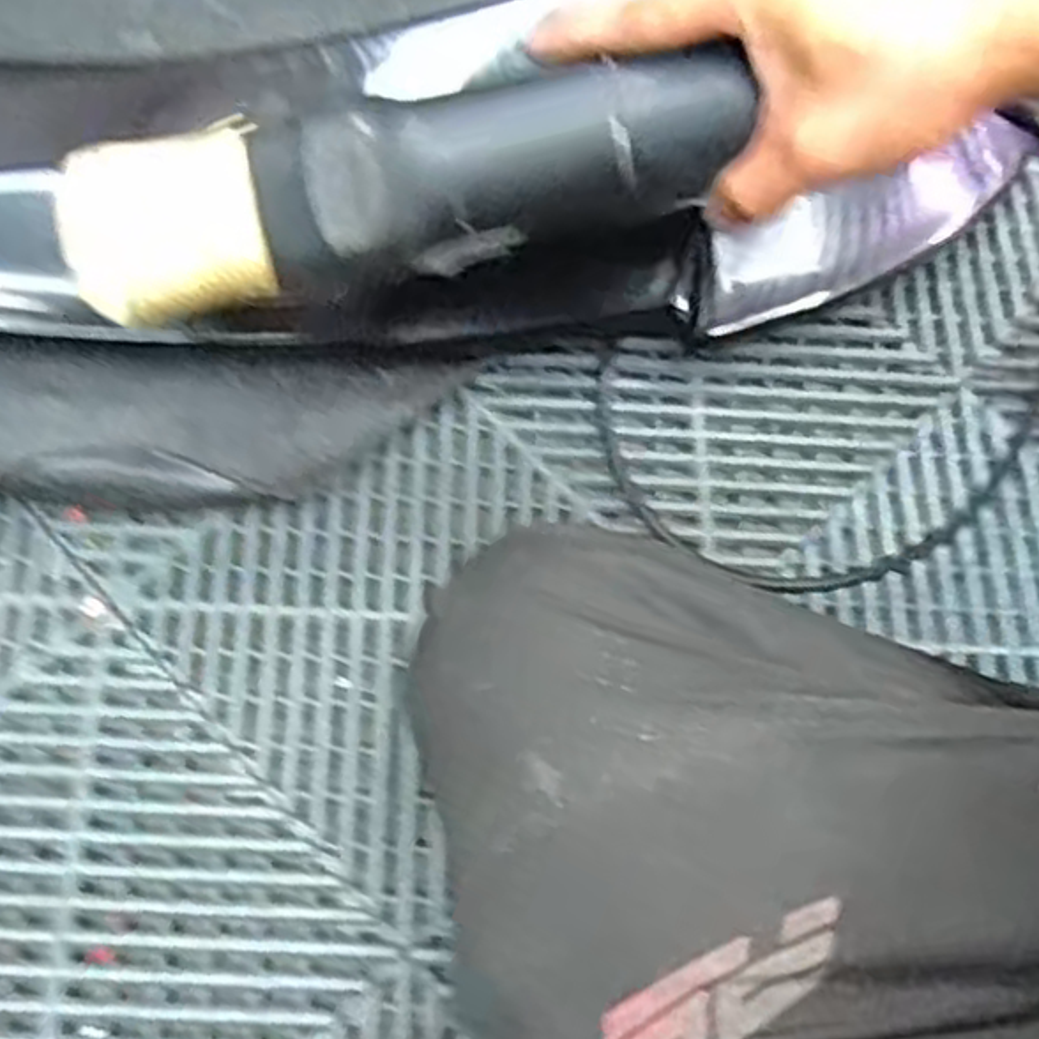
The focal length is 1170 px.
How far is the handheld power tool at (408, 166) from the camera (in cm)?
41.9
